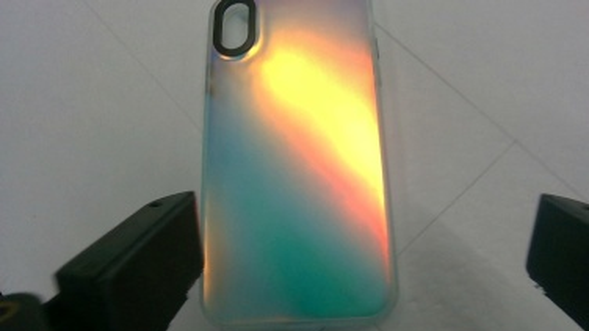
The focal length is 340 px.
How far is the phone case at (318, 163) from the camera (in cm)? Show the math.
Physical span ≈ 7.8 cm
Endpoints: (203, 165), (382, 162)
Span in the image = √((382 - 203)² + (165 - 162)²) = 179 px
Distance = focal length × physical span / span in the image = 340 × 7.8 / 179 = 14.8 cm
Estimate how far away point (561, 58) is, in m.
0.146
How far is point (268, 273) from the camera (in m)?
0.137
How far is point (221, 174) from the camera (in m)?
0.148
